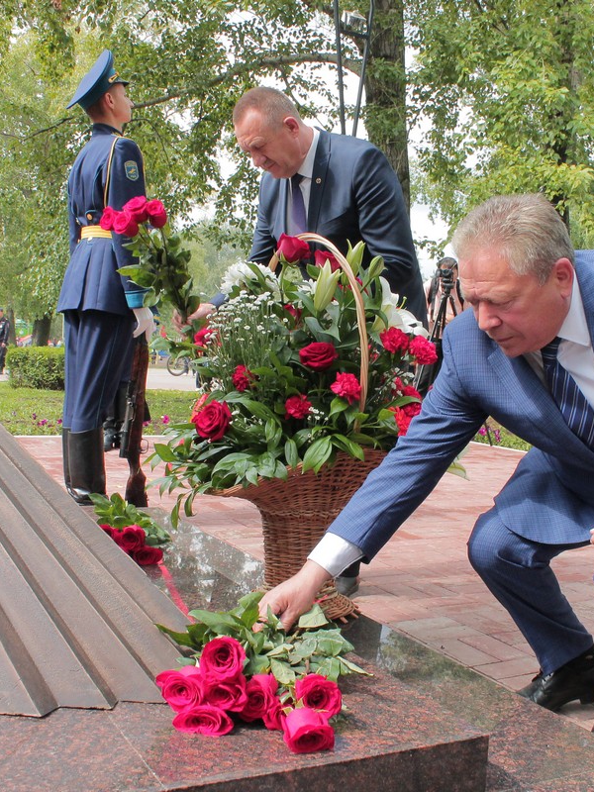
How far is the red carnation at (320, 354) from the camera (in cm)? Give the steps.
Edges: (298, 355), (337, 355)
Physical size ≈ 11.4 cm
Size in the image = 337 − 298 = 39 px
Focal length ≈ 1020 px
Distance from the camera = focal length × physical size ÷ size in the image = 1020 × 11.4 ÷ 39 = 298.2 cm
